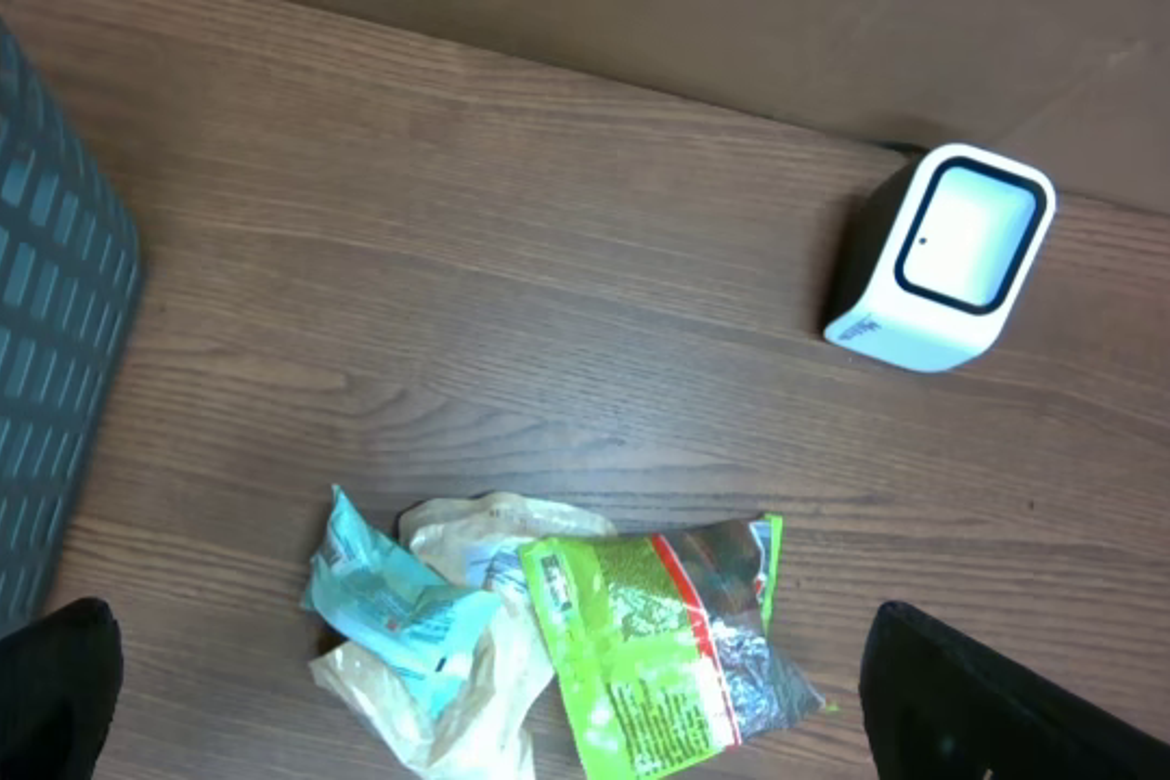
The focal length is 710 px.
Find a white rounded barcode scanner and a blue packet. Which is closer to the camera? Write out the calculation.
White rounded barcode scanner: pixel (947, 228), depth ~ 42.5 cm
Blue packet: pixel (419, 618), depth ~ 36.9 cm
Compare the depths: 36.9 < 42.5
Answer: blue packet
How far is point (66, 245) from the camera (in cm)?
33.8
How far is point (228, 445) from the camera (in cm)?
44.9
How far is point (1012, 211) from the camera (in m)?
0.423
